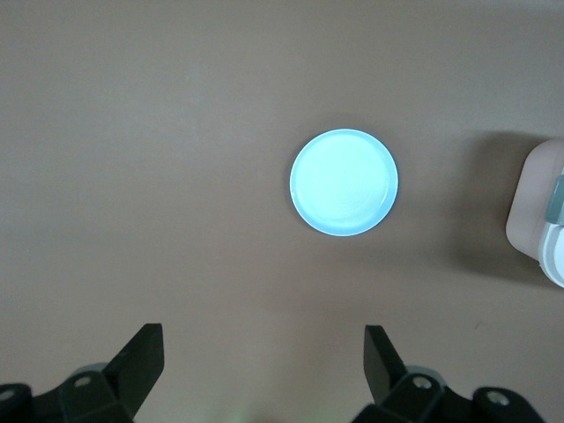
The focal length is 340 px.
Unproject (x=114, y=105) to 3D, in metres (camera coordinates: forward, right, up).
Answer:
(0.611, -0.308, 0.198)

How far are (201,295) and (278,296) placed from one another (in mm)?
151

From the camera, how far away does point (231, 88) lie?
1.949 feet

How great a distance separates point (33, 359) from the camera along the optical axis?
0.710m

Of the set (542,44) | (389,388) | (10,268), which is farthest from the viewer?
(10,268)

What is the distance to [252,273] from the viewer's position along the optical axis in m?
0.649

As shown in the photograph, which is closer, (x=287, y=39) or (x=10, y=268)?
(x=287, y=39)

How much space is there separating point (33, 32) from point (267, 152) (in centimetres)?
46.3

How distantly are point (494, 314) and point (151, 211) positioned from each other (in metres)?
0.673

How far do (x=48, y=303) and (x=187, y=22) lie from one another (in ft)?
1.989

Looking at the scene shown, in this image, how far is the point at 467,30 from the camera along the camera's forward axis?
555 mm

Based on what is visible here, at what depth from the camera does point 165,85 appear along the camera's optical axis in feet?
1.969

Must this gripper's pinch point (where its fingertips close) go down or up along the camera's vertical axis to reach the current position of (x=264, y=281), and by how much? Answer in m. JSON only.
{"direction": "down", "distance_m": 0.064}

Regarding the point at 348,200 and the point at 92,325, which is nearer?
the point at 348,200

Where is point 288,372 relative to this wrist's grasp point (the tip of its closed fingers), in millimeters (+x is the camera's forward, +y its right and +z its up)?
(515, 18, -252)

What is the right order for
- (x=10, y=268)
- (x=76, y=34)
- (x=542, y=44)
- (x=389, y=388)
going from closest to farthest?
(x=389, y=388), (x=542, y=44), (x=76, y=34), (x=10, y=268)

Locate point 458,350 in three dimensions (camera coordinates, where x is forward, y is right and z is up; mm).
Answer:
(650, 334, -259)

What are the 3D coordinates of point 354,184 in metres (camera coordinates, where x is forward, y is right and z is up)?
(0.604, 0.123, 0.054)

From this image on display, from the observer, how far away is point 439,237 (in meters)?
0.616

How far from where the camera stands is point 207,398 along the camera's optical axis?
70.1 centimetres

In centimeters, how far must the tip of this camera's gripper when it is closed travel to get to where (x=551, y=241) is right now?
47.2

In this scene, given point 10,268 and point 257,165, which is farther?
point 10,268

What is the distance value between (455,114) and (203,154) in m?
0.444

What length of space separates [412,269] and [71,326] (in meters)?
0.687

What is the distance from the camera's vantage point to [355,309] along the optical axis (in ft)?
2.129

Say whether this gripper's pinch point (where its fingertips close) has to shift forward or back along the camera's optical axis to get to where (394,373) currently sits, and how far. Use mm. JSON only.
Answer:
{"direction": "back", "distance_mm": 50}

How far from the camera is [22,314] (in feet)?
2.276
